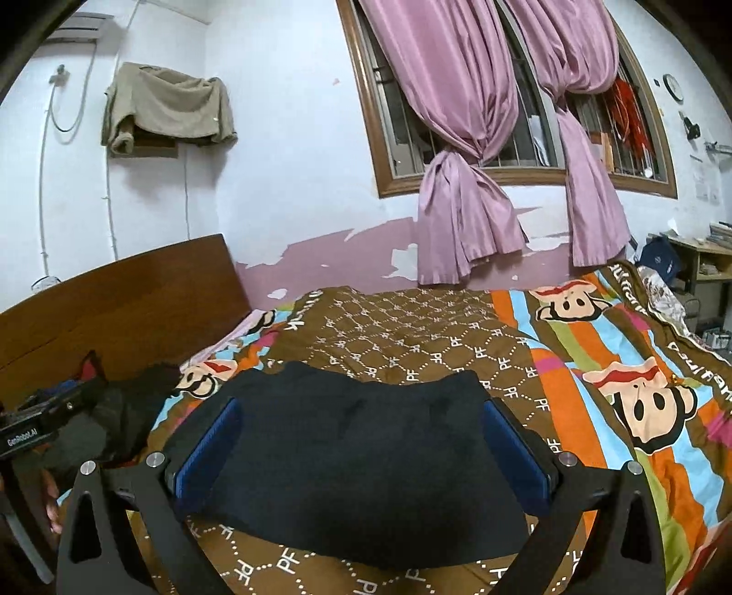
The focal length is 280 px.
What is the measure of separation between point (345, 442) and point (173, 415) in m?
0.581

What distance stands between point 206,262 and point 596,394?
5.057 ft

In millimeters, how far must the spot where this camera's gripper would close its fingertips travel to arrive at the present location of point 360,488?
206

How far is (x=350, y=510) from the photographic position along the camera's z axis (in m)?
0.251

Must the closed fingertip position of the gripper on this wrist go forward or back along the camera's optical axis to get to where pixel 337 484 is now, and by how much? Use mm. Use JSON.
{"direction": "forward", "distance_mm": 146}

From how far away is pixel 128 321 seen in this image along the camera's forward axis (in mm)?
779

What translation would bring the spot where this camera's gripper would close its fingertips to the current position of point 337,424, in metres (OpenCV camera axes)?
(-0.031, 0.100, 0.217)

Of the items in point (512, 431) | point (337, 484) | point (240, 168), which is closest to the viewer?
point (512, 431)

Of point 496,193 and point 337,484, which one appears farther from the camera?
point 496,193

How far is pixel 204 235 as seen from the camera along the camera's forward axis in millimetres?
1276

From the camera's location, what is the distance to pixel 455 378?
427 mm

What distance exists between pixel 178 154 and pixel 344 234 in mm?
1013

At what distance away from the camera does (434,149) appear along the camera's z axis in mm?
1078

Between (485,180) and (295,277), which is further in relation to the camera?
(295,277)

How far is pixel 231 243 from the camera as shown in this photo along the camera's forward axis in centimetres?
143.7

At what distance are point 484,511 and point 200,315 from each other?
50.76 inches

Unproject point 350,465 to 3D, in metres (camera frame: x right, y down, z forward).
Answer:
(-0.012, 0.170, 0.295)

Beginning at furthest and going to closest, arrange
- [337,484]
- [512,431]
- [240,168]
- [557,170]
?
[240,168] → [557,170] → [337,484] → [512,431]

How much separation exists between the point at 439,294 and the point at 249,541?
1038 mm

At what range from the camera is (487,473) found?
255 millimetres

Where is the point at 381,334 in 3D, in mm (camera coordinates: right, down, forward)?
(62, 45, 832)

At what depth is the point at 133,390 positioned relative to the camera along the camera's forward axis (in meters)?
0.575

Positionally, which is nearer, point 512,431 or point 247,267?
point 512,431

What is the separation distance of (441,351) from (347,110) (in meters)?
1.154

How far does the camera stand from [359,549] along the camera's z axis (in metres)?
0.226

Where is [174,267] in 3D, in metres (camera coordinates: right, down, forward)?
(-0.819, -0.228, 1.022)

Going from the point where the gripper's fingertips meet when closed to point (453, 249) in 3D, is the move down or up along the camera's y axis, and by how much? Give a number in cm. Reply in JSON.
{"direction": "up", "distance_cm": 32.4}
